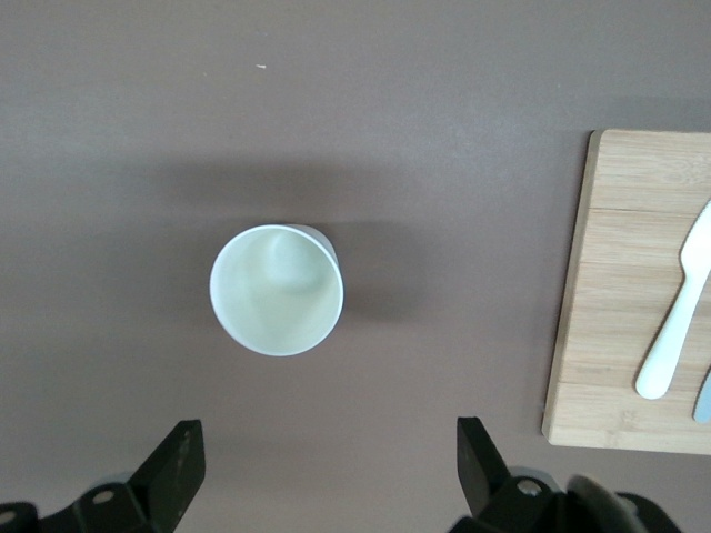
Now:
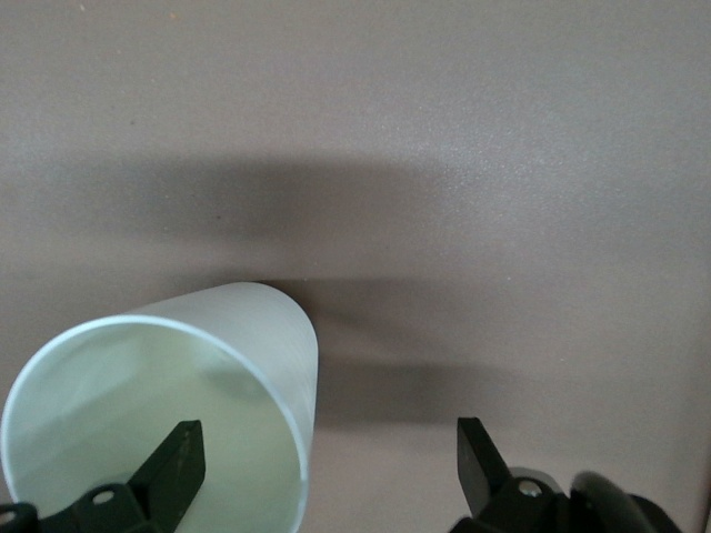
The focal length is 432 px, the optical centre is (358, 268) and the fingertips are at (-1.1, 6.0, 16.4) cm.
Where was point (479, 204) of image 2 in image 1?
[424, 180]
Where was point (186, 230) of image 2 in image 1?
[260, 196]
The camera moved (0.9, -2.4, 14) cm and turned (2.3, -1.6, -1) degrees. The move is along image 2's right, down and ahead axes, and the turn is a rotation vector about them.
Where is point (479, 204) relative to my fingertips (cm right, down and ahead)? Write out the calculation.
Match in image 1: (424, 180)
Lens distortion: small
Without the rotation = (424, 180) rotated by (-2.3, 1.6, 1) degrees = (437, 199)
Shift in x = 437 - 479 = -42 px
Pixels from centre = 437 - 358 = 79 px
Depth = (focal length · move right - pixels from centre · move ahead) / shift = (432 · 0.9 - 79 · 14) / (-42) = (388.8 - 1106) / (-42) = -717.2 / (-42) = 17.1 cm
Right of the camera = (x - centre x) · depth / focal length = (479 - 358) · 17.1 / 432 = 4.8 cm
Down from the camera = (y - centre y) · depth / focal length = (204 - 268) · 17.1 / 432 = -2.5 cm
Offset = (right, down, depth) - fingertips = (4.8, -2.5, 17.1) - (-1.1, 6.0, 16.4) = (5.9, -8.5, 0.7) cm
Would the fingertips close on that exact spot? no
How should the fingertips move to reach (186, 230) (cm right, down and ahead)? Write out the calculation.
Match in image 1: (260, 196)
Lens distortion: small
Without the rotation = (260, 196) rotated by (-2.3, 1.6, 1) degrees = (274, 213)
Shift in x = 274 - 186 = 88 px
Pixels from centre = 274 - 358 = -84 px
Depth = (focal length · move right - pixels from centre · move ahead) / shift = (432 · 0.9 - (-84) · 14) / 88 = (388.8 - (-1176)) / 88 = 1564.8 / 88 = 17.8 cm
Right of the camera = (x - centre x) · depth / focal length = (186 - 358) · 17.8 / 432 = -7.1 cm
Down from the camera = (y - centre y) · depth / focal length = (230 - 268) · 17.8 / 432 = -1.6 cm
Offset = (right, down, depth) - fingertips = (-7.1, -1.6, 17.8) - (-1.1, 6.0, 16.4) = (-6.0, -7.6, 1.4) cm
Would the fingertips close on that exact spot? no
